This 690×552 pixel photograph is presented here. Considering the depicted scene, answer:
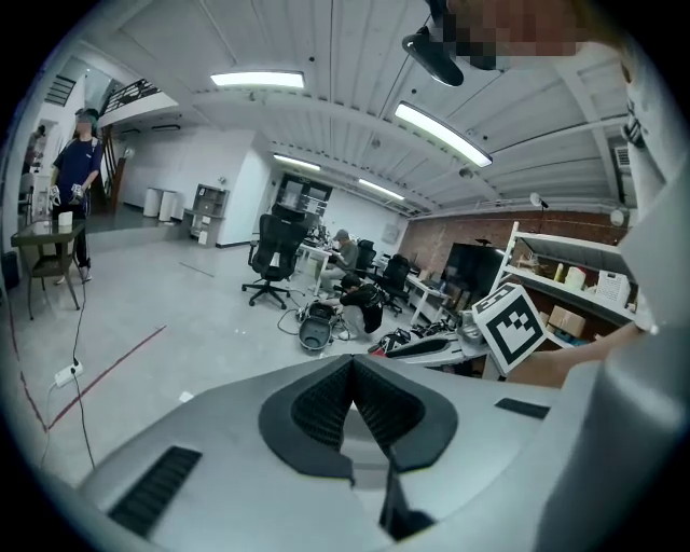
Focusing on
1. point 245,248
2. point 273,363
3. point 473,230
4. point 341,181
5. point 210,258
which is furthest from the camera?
point 341,181

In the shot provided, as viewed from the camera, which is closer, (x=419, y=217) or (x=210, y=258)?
(x=210, y=258)

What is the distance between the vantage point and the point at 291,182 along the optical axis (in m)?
4.270

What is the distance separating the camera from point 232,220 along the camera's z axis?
291.2 centimetres

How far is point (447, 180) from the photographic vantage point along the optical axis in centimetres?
246.4

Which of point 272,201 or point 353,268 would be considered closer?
point 353,268

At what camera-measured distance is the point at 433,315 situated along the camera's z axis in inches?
113.43

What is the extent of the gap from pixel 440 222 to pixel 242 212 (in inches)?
181.90

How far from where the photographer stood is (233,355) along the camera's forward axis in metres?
0.979

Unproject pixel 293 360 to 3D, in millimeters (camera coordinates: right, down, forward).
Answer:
(-433, 684, 1185)

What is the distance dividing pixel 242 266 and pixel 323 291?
1.462m

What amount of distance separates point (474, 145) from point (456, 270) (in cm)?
176.6

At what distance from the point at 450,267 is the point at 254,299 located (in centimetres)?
289.7

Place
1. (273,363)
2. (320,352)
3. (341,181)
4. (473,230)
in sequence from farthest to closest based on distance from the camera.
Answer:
(341,181) → (473,230) → (320,352) → (273,363)

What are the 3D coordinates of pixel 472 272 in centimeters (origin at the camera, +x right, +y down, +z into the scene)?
(178.2, -4.9, 199.1)

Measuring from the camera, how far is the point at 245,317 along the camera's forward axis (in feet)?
4.623

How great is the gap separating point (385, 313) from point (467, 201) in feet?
9.513

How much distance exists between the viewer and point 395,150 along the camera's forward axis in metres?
2.287

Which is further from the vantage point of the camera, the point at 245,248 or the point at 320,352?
the point at 245,248

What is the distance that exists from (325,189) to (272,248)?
3557 mm

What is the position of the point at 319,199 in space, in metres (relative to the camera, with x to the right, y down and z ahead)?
(-0.812, -2.194, 4.424)

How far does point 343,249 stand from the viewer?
2.475 m

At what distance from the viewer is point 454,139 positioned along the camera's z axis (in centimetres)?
117.0
